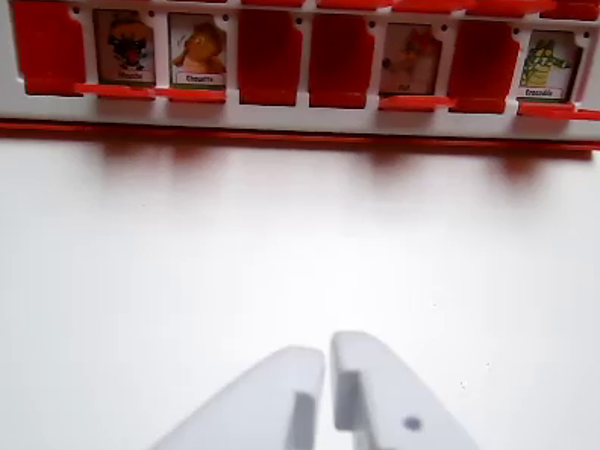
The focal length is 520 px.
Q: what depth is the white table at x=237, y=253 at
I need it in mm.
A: Close to 230 millimeters.
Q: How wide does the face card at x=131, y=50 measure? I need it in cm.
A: It measures about 2.5 centimeters.
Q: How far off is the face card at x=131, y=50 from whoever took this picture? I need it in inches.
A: It's 9.2 inches away.
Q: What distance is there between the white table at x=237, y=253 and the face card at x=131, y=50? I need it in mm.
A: Estimated: 102 millimeters.
